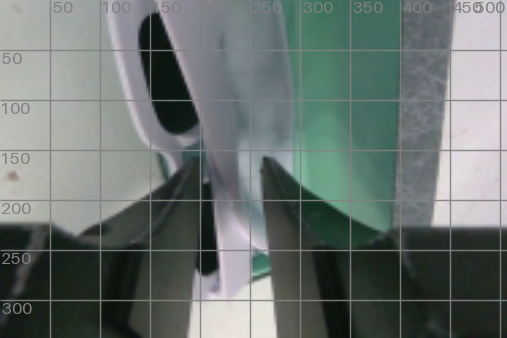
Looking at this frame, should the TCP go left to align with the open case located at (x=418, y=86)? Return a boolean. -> false
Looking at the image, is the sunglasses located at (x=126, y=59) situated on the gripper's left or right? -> left
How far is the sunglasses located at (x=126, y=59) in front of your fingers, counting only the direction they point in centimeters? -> 1.2 centimeters
